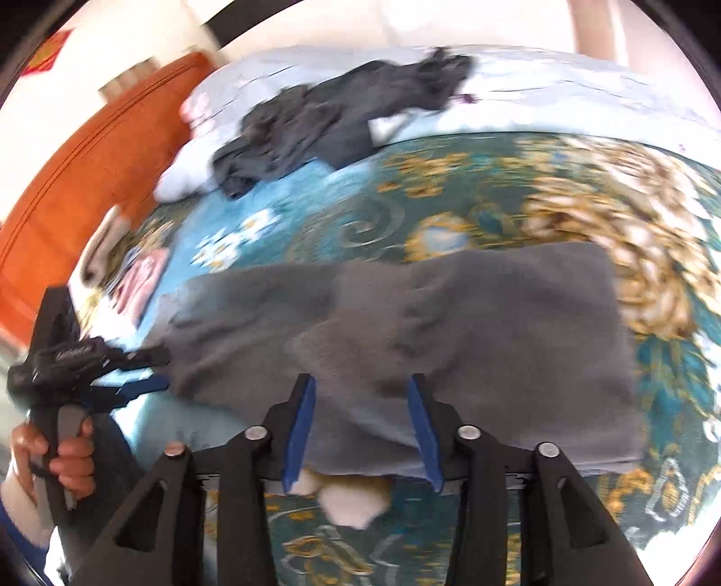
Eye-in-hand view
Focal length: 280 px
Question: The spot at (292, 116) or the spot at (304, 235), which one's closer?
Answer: the spot at (304, 235)

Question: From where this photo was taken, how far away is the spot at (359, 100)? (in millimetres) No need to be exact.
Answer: roughly 417 mm

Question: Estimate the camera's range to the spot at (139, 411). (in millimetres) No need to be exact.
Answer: roughly 324 mm

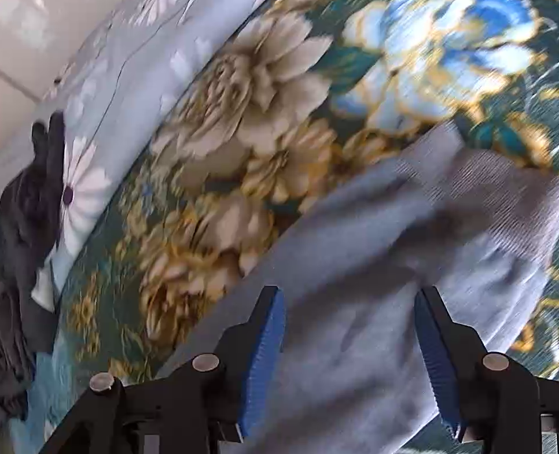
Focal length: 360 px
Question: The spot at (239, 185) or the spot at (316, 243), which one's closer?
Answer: the spot at (316, 243)

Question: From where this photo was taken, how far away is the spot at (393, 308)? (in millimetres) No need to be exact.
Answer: roughly 192 mm

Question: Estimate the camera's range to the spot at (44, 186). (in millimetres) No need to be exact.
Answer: roughly 525 mm

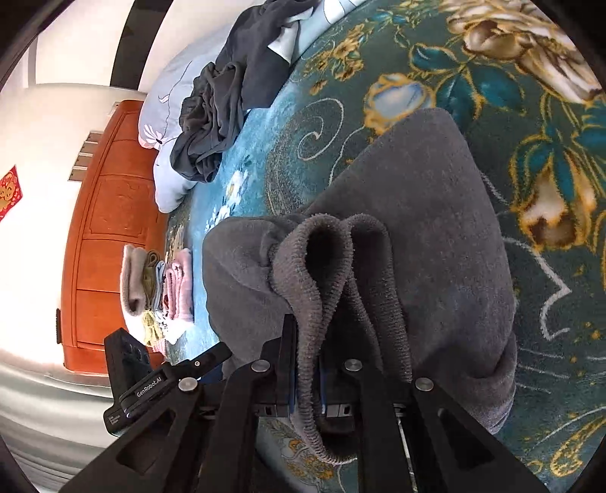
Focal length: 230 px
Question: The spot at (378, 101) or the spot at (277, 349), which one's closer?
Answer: the spot at (277, 349)

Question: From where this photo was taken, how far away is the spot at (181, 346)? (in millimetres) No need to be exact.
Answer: roughly 650 mm

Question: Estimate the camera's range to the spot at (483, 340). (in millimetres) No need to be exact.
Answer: roughly 76 mm

